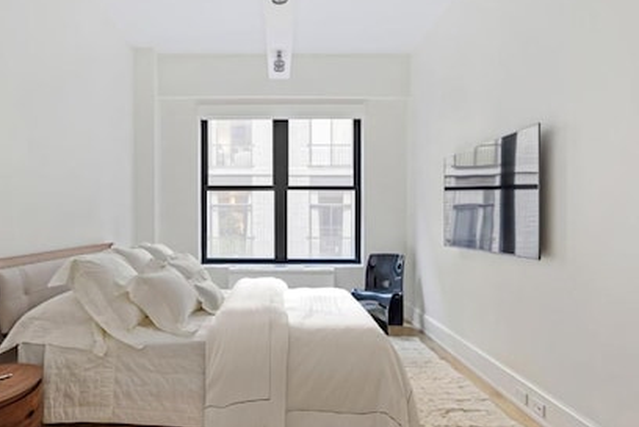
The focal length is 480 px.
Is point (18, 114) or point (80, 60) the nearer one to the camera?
point (18, 114)

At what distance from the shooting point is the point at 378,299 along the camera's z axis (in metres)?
4.71

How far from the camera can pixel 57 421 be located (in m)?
2.36

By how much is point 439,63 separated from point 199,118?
2574 millimetres

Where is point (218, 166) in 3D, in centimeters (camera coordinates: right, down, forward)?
(-120, -55, 560)

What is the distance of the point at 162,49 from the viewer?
510cm

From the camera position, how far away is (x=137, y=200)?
16.6ft

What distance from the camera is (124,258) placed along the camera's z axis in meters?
3.08

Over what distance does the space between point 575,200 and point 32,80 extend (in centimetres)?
325

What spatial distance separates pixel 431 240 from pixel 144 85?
11.2 feet

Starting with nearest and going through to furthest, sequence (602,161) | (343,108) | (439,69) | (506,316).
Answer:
(602,161) < (506,316) < (439,69) < (343,108)

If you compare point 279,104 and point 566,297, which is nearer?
point 566,297

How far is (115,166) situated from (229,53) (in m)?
1.82

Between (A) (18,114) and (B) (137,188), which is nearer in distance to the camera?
(A) (18,114)

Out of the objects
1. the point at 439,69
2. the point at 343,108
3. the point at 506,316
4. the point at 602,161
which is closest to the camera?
the point at 602,161

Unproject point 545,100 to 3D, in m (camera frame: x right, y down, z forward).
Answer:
(1.25, -0.63, 2.83)

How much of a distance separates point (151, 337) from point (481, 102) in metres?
2.81

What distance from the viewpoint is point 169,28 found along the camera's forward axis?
14.9ft

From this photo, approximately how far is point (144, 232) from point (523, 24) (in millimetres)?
3938

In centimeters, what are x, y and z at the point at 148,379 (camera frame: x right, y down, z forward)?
(-88, 85, 240)

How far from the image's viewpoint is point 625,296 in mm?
2237

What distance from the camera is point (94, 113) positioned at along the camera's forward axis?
3996 millimetres

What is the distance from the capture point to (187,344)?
8.01 feet
